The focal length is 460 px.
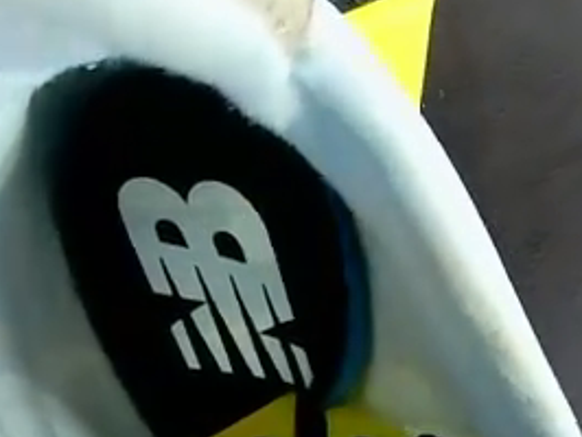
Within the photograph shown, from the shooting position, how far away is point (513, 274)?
0.13 meters

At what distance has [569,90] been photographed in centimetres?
12.4

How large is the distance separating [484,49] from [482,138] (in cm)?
2.8

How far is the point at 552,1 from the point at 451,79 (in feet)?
0.16

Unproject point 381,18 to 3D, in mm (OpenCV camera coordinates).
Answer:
(15, -33, 69)

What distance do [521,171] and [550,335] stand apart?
0.06 m

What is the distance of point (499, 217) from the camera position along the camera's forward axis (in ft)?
0.43

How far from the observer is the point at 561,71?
0.405ft

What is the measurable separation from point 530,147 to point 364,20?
85 millimetres

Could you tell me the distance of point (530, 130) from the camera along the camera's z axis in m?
0.13

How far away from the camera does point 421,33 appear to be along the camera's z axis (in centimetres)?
7.3

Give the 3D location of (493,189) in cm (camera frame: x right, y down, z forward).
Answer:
(6.1, -0.9, 12.9)

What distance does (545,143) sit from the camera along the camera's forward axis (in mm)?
126

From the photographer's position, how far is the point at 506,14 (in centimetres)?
12.3

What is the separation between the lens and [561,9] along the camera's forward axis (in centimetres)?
12.1

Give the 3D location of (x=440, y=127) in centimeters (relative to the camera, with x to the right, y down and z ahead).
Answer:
(4.4, -2.7, 12.8)
